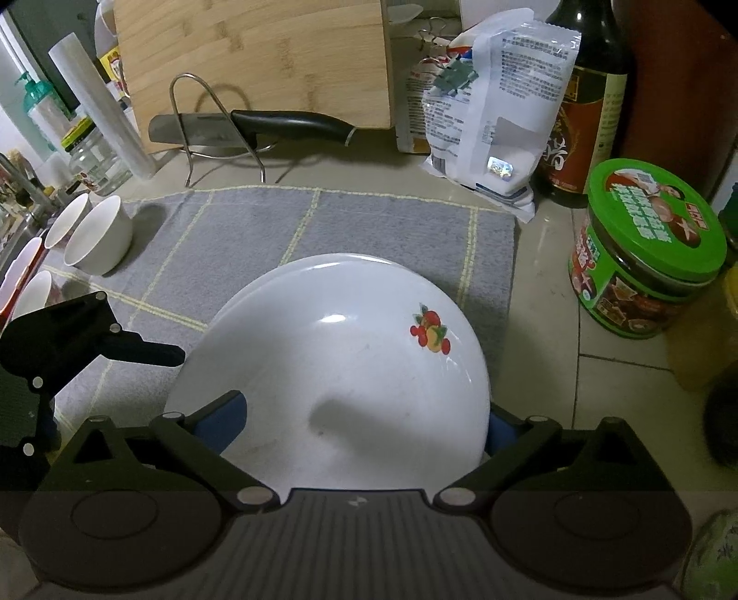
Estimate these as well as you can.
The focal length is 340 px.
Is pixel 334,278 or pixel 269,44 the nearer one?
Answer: pixel 334,278
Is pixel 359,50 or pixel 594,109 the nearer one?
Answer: pixel 594,109
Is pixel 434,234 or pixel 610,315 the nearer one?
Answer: pixel 610,315
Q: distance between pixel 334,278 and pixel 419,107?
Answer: 203 millimetres
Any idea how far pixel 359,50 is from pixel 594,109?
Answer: 184 millimetres
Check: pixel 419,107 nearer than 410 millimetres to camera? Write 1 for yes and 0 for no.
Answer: 1
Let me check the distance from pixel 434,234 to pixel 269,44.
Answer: 231 millimetres
